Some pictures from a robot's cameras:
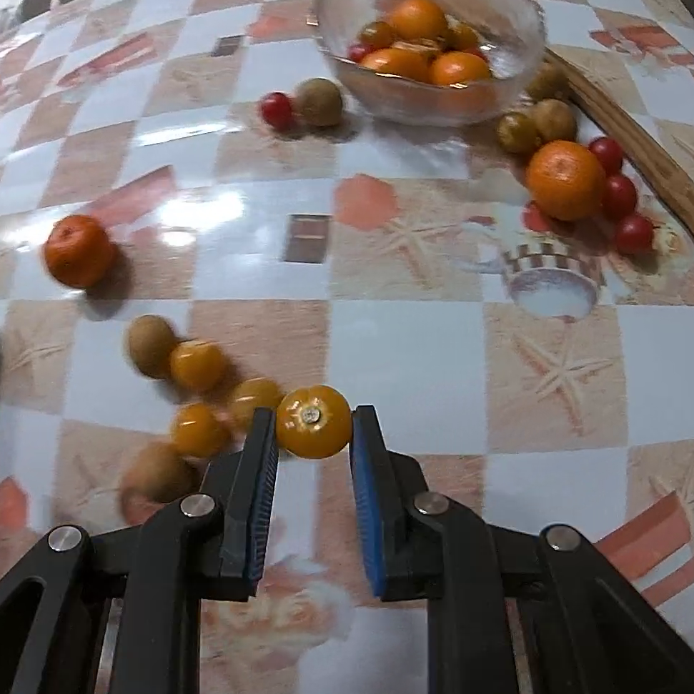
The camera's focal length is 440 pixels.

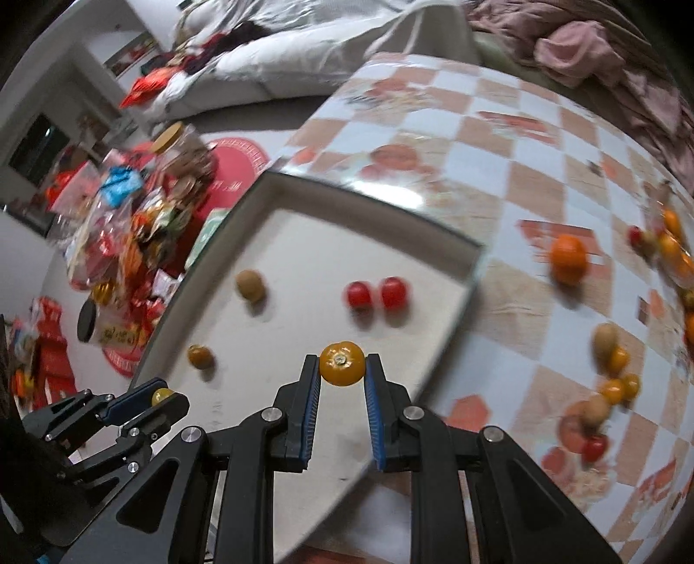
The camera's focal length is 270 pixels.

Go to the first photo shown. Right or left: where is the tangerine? right
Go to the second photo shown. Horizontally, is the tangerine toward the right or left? right
